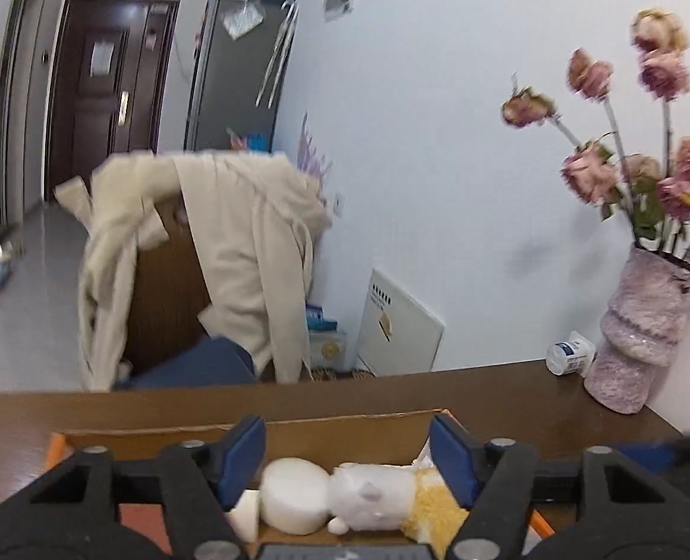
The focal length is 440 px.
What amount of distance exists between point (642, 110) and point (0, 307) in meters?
2.623

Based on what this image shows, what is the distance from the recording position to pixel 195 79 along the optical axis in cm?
240.0

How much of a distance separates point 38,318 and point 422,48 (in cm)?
203.7

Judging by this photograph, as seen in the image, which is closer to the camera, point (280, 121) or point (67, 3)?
point (280, 121)

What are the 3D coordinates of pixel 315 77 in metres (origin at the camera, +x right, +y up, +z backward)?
(-0.148, 1.010, -2.049)

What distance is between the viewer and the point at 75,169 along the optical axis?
3.606m

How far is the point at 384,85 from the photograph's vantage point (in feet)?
4.647

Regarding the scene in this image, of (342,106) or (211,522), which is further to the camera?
(342,106)

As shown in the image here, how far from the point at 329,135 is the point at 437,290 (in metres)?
1.013

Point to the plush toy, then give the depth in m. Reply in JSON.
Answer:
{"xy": [375, 497], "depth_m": 0.281}

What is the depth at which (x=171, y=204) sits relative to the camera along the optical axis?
2.802ft

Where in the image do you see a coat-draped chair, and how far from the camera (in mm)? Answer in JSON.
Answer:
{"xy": [208, 269], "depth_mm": 882}

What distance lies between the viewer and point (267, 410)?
0.441 meters

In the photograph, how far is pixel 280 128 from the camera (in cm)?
254.5

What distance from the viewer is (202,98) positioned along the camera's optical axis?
246.3 cm

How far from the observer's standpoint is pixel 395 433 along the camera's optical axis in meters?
0.359

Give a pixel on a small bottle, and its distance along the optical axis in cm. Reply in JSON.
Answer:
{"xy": [571, 361], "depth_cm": 60.5}

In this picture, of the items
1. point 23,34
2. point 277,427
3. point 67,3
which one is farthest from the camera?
point 67,3

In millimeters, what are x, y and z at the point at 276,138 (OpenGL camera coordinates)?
(-417, 874, -2613)

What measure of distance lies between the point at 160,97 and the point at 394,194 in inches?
132.78
